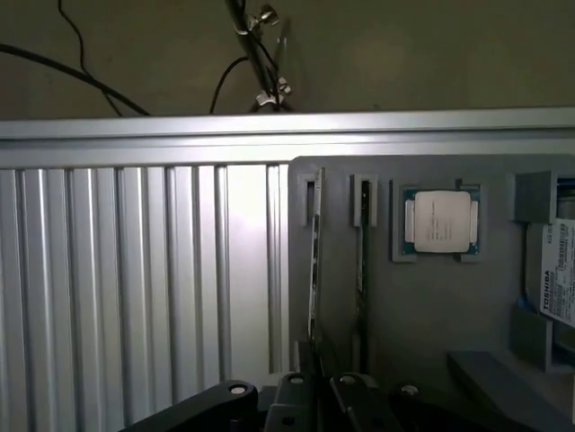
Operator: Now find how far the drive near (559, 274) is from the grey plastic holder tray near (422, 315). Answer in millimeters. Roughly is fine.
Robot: Straight line: 86 millimeters.
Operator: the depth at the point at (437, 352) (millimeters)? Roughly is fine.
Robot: The depth is 254 millimeters.
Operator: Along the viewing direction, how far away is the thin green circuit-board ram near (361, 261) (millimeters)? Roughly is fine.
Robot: Somewhere near 243 millimeters.
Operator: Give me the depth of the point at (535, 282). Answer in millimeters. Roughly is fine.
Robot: 229 millimeters.
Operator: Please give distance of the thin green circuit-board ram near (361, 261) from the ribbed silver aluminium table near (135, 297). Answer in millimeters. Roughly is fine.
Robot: It's about 177 millimeters.
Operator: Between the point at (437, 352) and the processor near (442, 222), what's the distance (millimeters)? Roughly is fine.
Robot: 96 millimeters or so.
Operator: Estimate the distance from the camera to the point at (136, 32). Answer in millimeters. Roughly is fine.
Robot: Somewhere near 1135 millimeters.
